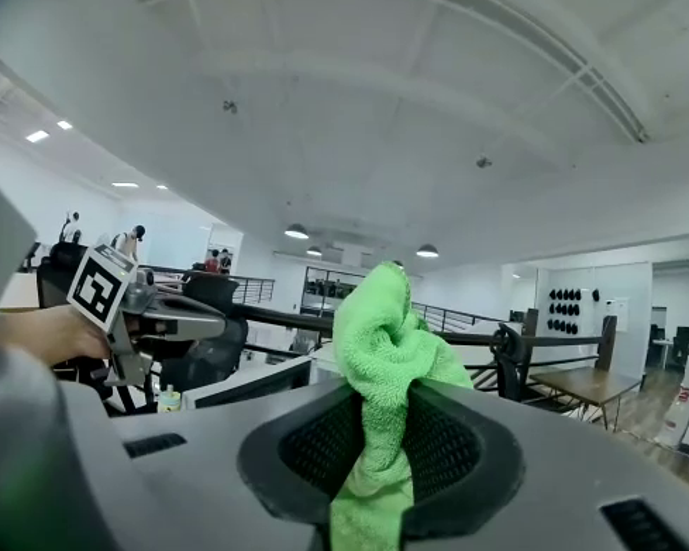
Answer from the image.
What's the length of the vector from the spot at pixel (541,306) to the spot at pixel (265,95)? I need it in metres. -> 6.72 m.
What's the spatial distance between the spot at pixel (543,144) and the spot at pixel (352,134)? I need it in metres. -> 2.85 m.
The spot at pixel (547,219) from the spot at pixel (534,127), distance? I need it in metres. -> 1.45 m.
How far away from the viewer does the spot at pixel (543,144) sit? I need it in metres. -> 1.89 m.
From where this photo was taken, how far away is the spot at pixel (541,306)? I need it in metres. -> 3.70 m.
